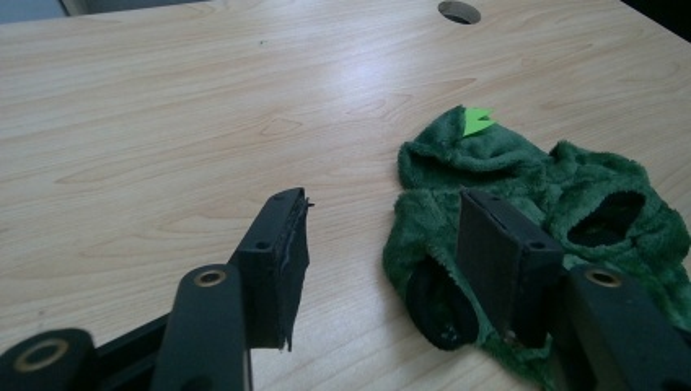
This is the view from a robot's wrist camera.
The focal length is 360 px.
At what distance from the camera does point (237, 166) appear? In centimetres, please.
23.4cm.
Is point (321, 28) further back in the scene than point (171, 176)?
Yes.
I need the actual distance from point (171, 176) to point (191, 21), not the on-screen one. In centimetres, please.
17.6cm.
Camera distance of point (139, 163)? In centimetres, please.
22.6cm.
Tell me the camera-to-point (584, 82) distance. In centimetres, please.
34.0cm.
